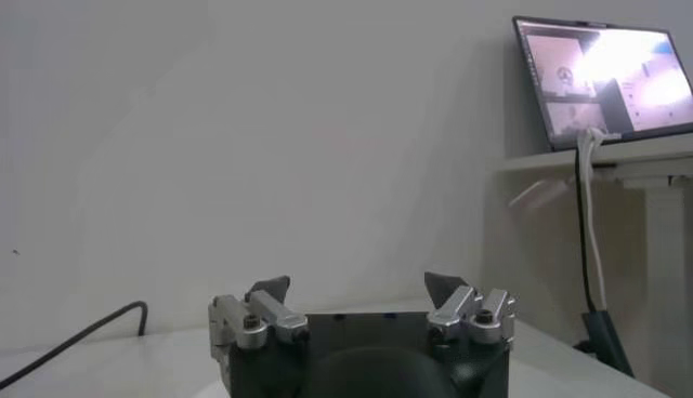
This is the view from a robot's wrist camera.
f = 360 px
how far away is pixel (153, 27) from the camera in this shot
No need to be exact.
479 millimeters
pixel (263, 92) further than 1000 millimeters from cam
No
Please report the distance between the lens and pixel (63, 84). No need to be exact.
456 millimeters
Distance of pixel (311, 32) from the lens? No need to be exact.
534 millimeters
